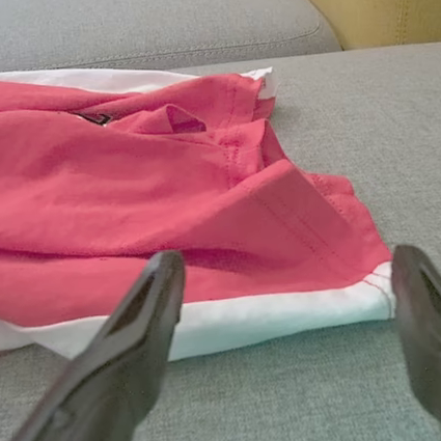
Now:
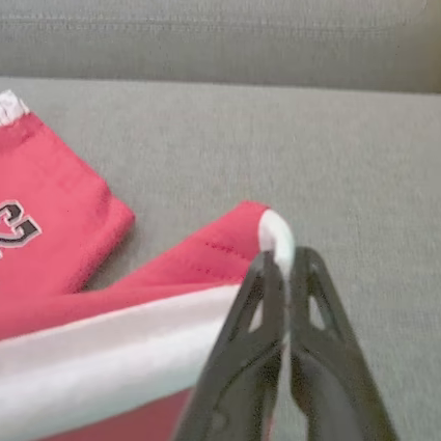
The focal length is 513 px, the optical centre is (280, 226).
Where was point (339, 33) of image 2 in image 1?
[255, 44]
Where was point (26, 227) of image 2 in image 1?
moved
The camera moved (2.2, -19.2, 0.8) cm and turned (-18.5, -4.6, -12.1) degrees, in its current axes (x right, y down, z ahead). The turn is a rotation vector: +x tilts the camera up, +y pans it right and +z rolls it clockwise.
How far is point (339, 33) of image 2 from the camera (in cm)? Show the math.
In image 1: (255, 44)
Lens distortion: small
With the camera's turn undone = (255, 44) rotated by (18.5, 4.6, 12.1) degrees = (362, -172)
Disparity in y = -172 − 33 = -205 px
Pixels from centre = -172 − 226 = -398 px
Depth = (focal length × move down − pixels from centre × move ahead) / disparity = (513 × (-19.2) − (-398) × 0.8) / (-205) = (-9849.6 − (-318.4)) / (-205) = -9531.2 / (-205) = 46.5 cm
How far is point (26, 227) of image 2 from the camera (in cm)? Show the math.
In image 1: it moved, so can't triangulate
Estimated depth ≈ 26.1 cm
